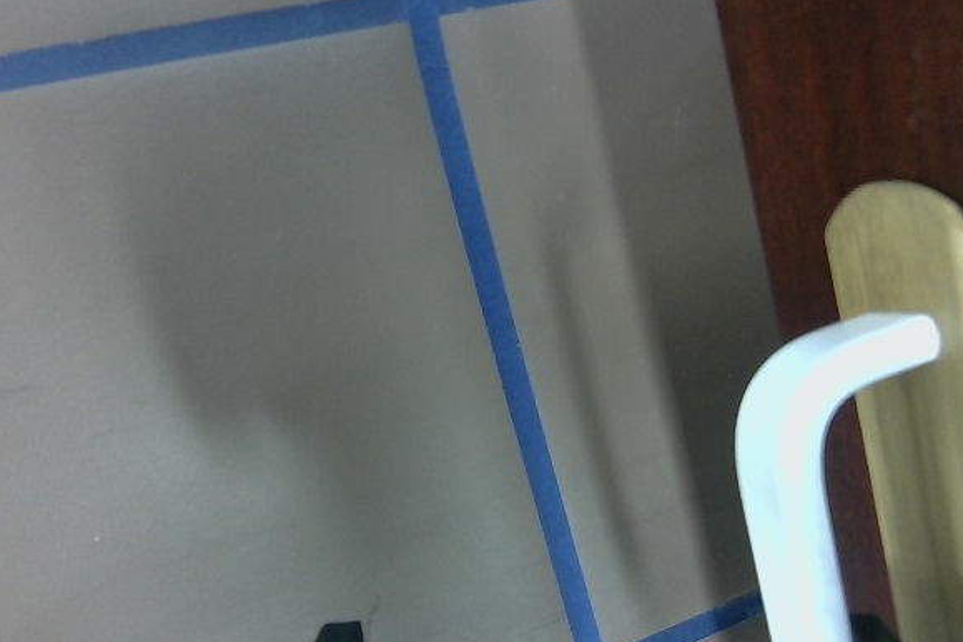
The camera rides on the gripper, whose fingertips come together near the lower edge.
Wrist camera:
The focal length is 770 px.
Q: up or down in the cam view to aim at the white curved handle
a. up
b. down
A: a
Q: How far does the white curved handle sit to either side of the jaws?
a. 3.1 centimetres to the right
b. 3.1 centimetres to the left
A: a
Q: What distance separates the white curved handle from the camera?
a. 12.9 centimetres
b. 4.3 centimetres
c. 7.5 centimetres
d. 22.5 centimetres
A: a
